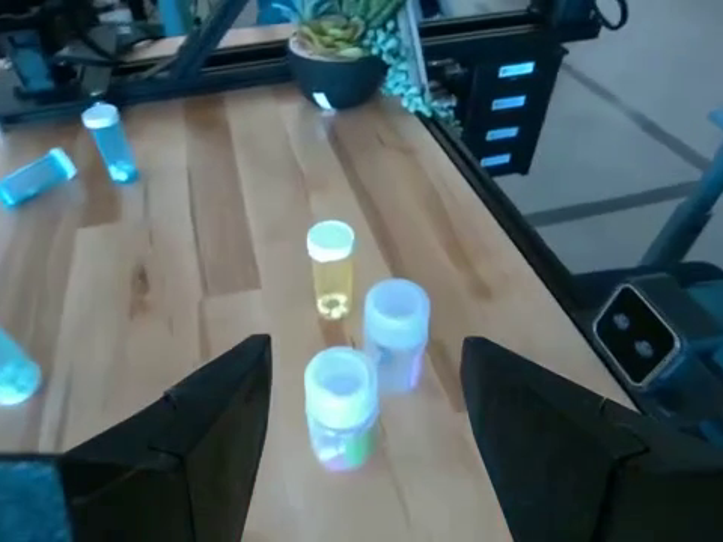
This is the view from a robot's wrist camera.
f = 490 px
Prompt: What's the approach distance from the fingertips to the bottle near column 103, row 119, in centimetres?
Response: 30.3cm

Prompt: Looking at this frame, should the TCP go left to align with the bottle near column 103, row 119? True or false?
Response: true

Prompt: Find the gripper-frame vertical offset from the pointing axis to the bottle near column 103, row 119. Report lengths in centimetres.
Response: up 4.0cm

